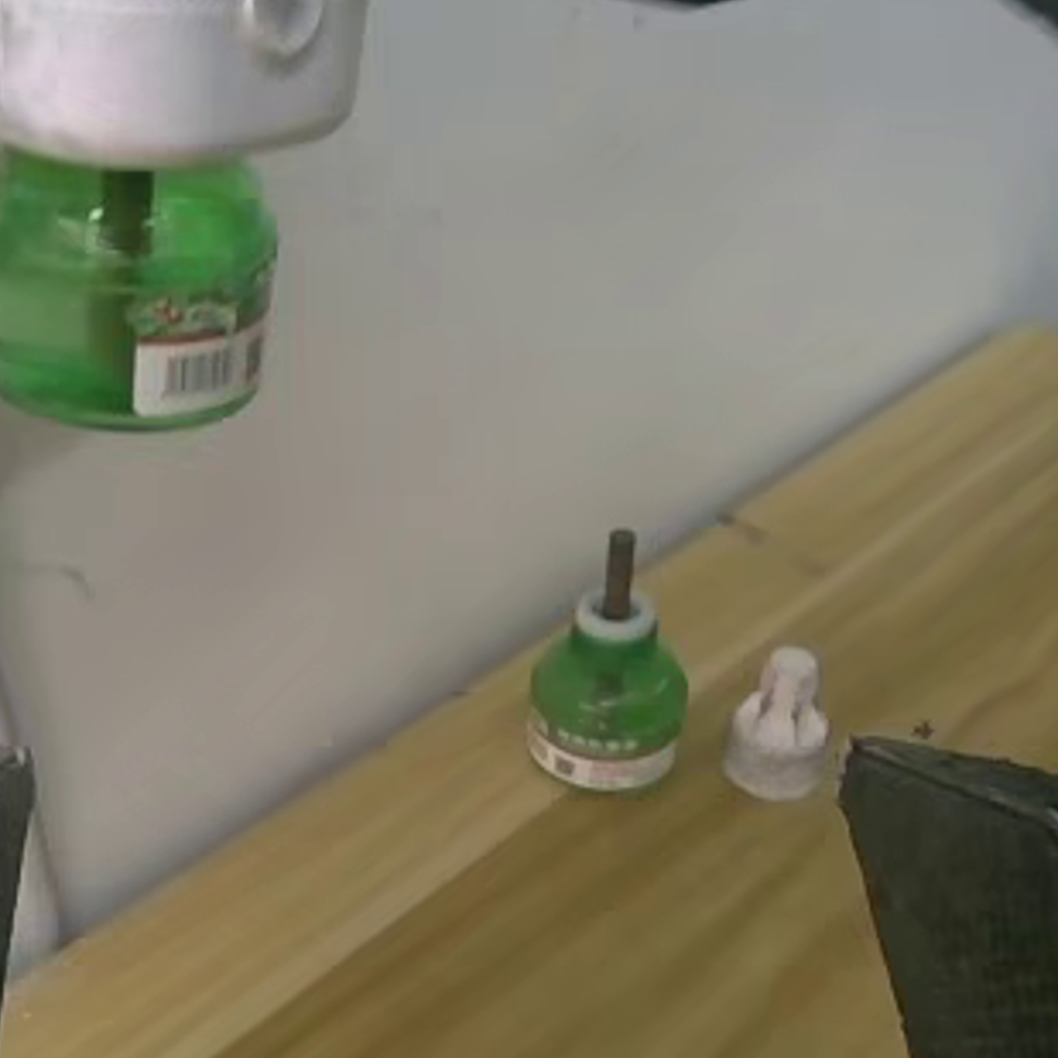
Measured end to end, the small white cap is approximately 4 centimetres.
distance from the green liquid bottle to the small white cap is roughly 25 centimetres
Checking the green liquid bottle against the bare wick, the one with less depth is the green liquid bottle.
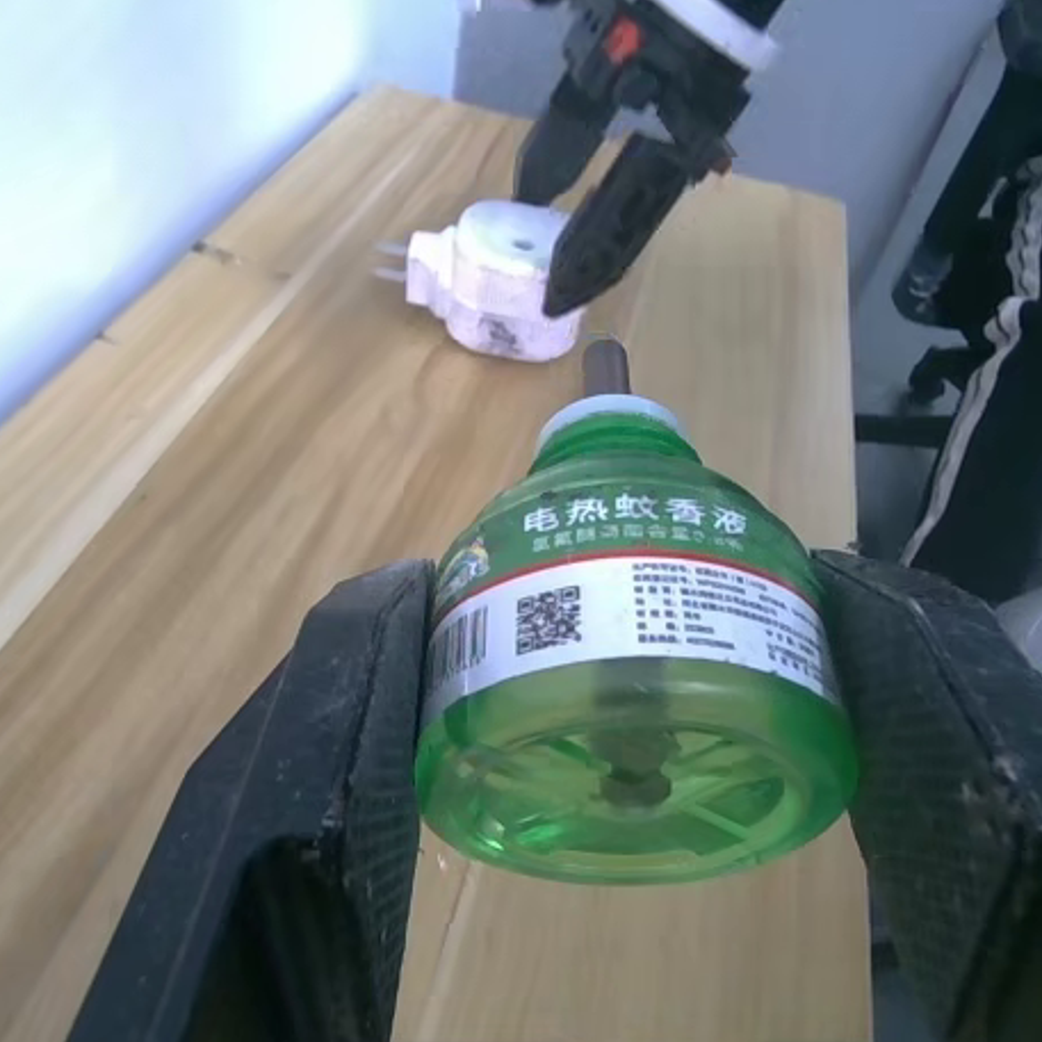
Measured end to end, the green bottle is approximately 6 centimetres.
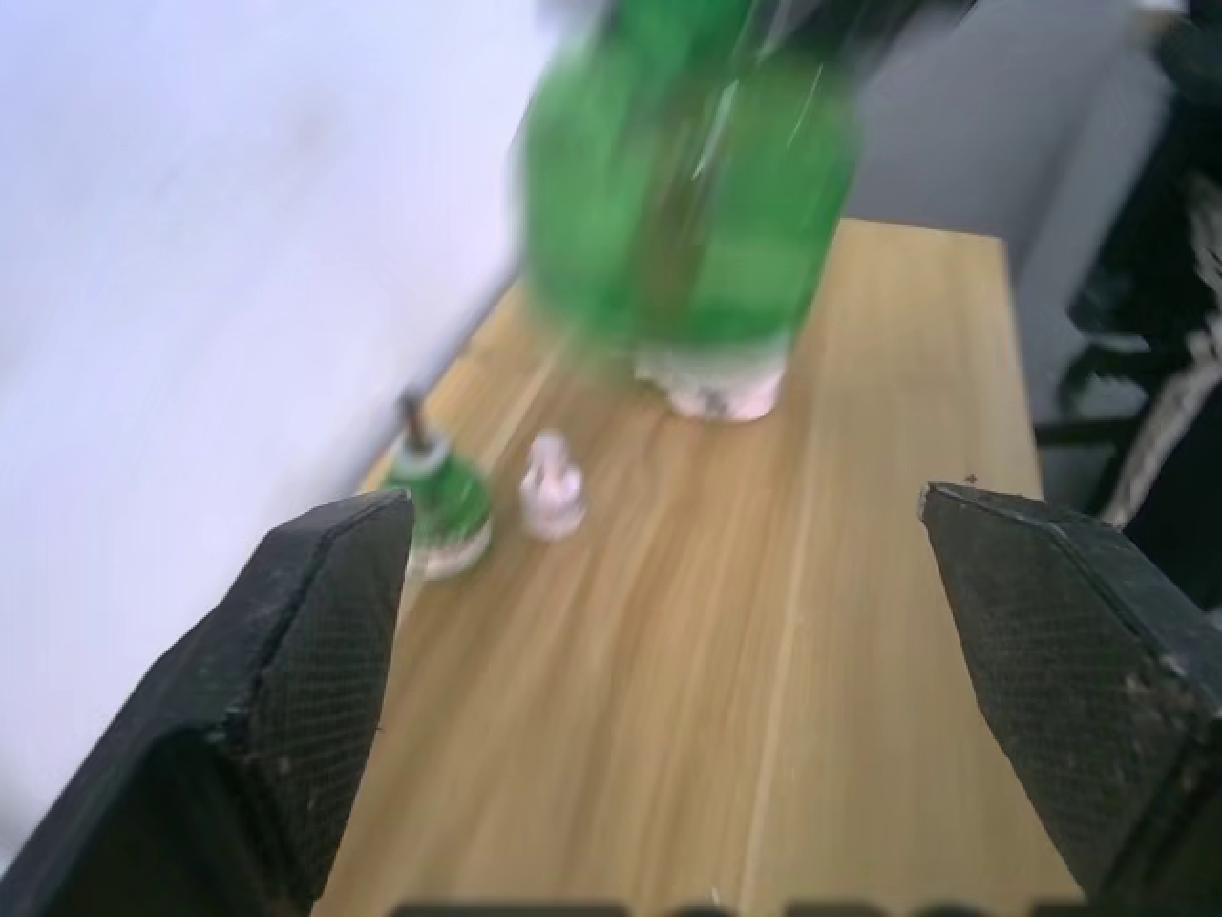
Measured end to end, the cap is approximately 4 centimetres.
